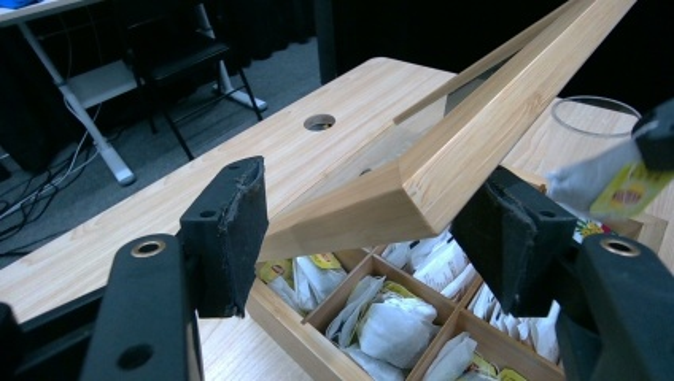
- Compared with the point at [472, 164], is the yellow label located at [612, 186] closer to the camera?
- no
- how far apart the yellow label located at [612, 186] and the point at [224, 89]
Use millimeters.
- Roughly 2173 mm in a straight line.
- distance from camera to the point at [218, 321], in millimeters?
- Around 306 mm.
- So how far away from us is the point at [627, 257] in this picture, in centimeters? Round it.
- It's 6 cm away.
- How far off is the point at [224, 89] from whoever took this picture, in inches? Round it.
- Approximately 82 in.
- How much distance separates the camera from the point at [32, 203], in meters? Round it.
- About 1.56 m.
